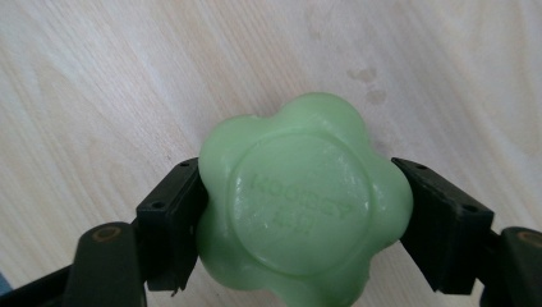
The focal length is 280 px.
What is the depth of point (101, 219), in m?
0.124
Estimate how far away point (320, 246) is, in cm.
7.0
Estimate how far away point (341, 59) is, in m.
0.118
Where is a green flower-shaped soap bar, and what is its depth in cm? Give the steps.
Position in the image: (309, 207)
Edge pixels: (210, 196), (410, 203)
Size in the image = √((410 - 210)² + (203 - 196)²) = 200 px
Real size ≈ 5.4 cm
Depth = focal length × real size / size in the image = 280 × 5.4 / 200 = 7.6 cm
